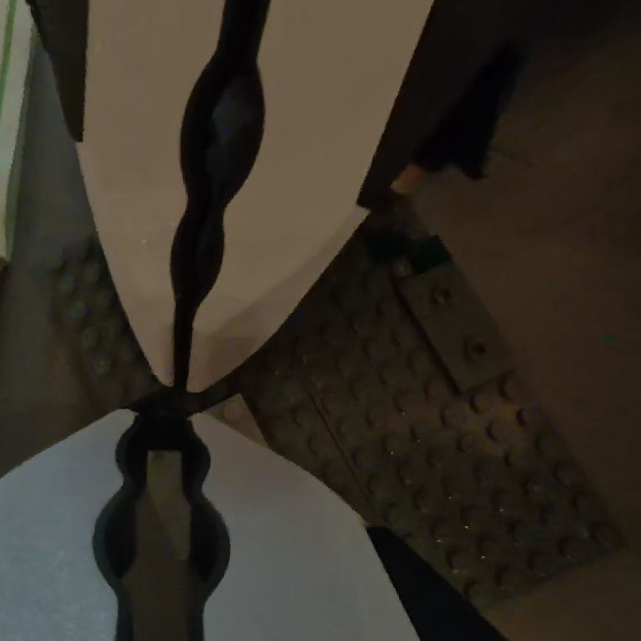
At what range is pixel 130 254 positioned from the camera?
0.138 m

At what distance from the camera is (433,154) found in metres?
0.154

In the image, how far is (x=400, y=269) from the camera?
186 mm

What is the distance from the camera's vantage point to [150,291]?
0.140 meters
